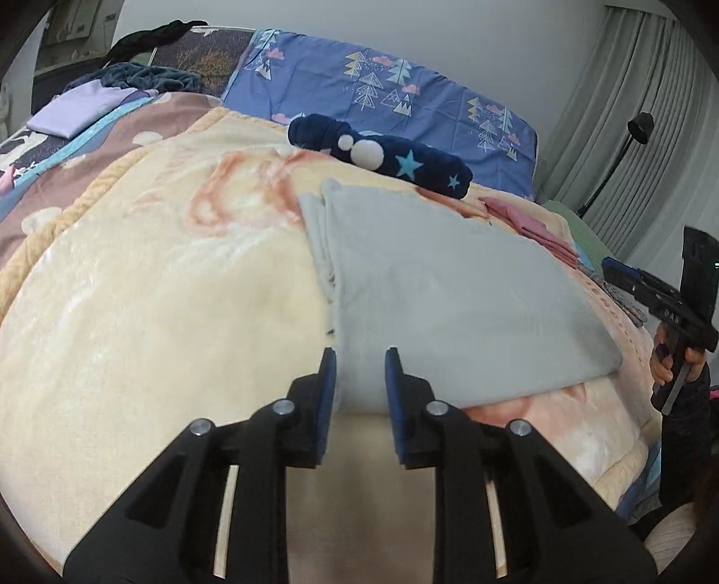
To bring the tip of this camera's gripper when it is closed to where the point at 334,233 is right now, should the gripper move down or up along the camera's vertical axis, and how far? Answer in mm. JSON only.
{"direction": "up", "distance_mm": 80}

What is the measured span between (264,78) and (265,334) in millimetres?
1108

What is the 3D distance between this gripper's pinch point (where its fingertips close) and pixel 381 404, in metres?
0.04

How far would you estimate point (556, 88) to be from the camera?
3.470 feet

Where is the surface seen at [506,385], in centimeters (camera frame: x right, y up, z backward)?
(11.2, -7.7, -17.9)

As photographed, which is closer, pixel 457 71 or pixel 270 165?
pixel 270 165

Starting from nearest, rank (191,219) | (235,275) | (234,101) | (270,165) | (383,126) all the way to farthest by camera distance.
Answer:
(235,275)
(191,219)
(270,165)
(234,101)
(383,126)

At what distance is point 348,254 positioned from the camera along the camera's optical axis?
0.22 metres

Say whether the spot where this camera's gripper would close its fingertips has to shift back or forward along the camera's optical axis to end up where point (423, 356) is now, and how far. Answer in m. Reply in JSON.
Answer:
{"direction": "forward", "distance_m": 0.044}

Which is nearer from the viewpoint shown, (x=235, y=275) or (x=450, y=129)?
(x=235, y=275)

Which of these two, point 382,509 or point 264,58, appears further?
point 264,58

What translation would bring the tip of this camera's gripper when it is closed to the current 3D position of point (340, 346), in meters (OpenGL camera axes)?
(-0.011, -0.002, -0.029)

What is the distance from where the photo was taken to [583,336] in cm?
27.5

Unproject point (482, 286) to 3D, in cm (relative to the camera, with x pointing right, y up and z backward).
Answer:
(12.4, -0.2, -26.1)

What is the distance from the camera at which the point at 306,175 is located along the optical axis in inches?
13.55

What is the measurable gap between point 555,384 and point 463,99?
4.260 ft

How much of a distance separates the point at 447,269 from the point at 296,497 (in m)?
0.23

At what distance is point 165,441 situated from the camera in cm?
9.0

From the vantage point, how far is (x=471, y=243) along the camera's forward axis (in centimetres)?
32.3

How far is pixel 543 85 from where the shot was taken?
1054 millimetres

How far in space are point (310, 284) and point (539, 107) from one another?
184.5 centimetres

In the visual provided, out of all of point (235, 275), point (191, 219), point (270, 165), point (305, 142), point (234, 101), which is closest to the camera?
point (235, 275)

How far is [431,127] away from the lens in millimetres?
1029

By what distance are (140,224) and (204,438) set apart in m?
0.23

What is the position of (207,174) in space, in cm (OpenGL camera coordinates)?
(-18.4, 13.2, -27.5)

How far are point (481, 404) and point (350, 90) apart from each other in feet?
3.78

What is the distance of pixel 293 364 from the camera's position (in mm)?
149
